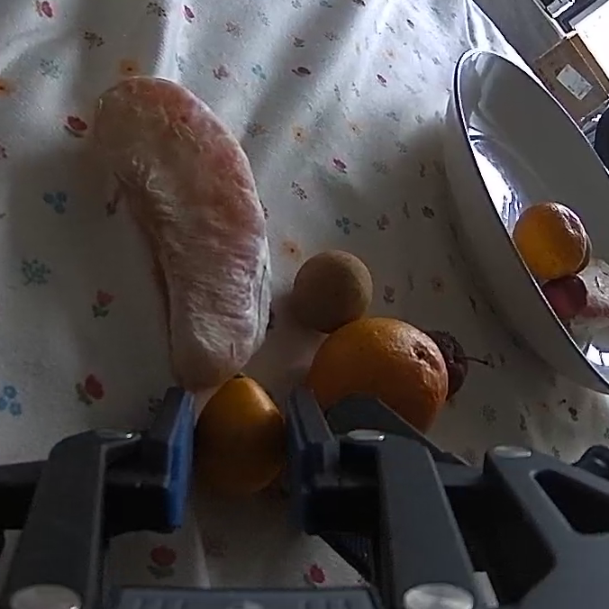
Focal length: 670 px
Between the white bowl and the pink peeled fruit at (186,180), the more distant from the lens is the white bowl.
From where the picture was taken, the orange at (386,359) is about 18.3 centimeters away.
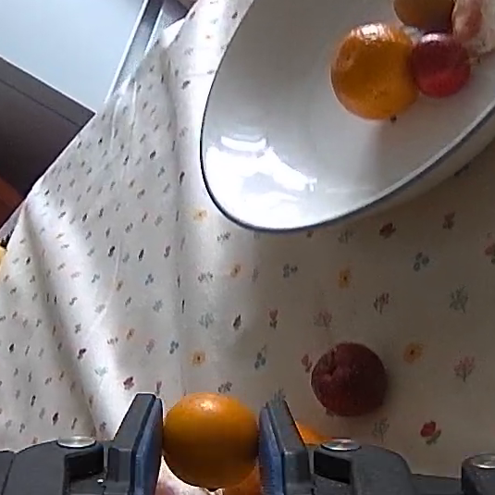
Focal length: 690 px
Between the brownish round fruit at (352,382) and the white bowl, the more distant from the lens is the white bowl.
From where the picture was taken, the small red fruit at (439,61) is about 24.8 centimeters away.
